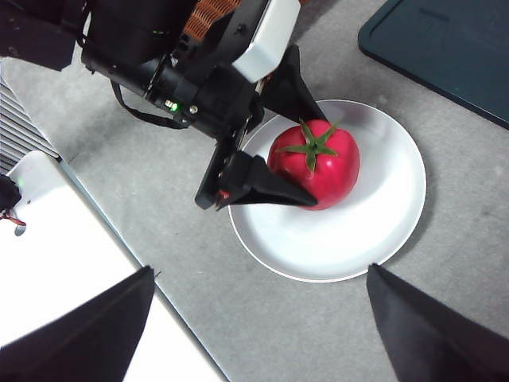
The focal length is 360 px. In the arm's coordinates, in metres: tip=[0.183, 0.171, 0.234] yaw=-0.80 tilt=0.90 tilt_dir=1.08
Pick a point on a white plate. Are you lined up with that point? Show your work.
White plate: at (331, 244)
Where the gripper would land if lowered vertically: (348, 334)
Error right in the image ≈ -0.007 m
Error up in the image ≈ 0.076 m
Image right, in the arm's axes = (cos(yaw), sin(yaw)) = (cos(-0.80), sin(-0.80)) = (0.697, -0.717)
Image up, in the arm's axes = (-sin(yaw), cos(yaw)) = (0.717, 0.697)
Move = error right × image right + error up × image up = -0.007 × (0.697, -0.717) + 0.076 × (0.717, 0.697) = (0.050, 0.058) m
New position = tip + move = (0.183, 0.171) + (0.050, 0.058) = (0.233, 0.229) m
Distance to move = √(0.050² + 0.058²) = 0.077 m
Lined up (within 0.02 m)? 0.077 ≥ 0.02, so no
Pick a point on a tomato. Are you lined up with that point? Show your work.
Tomato: at (315, 155)
Where the gripper would land if lowered vertically: (348, 334)
Error right in the image ≈ -0.002 m
Error up in the image ≈ 0.124 m
Image right, in the arm's axes = (cos(yaw), sin(yaw)) = (cos(-0.80), sin(-0.80)) = (0.697, -0.717)
Image up, in the arm's axes = (-sin(yaw), cos(yaw)) = (0.717, 0.697)
Move = error right × image right + error up × image up = -0.002 × (0.697, -0.717) + 0.124 × (0.717, 0.697) = (0.088, 0.088) m
New position = tip + move = (0.183, 0.171) + (0.088, 0.088) = (0.271, 0.259) m
Distance to move = √(0.088² + 0.088²) = 0.124 m
Lined up (within 0.02 m)? 0.124 ≥ 0.02, so no
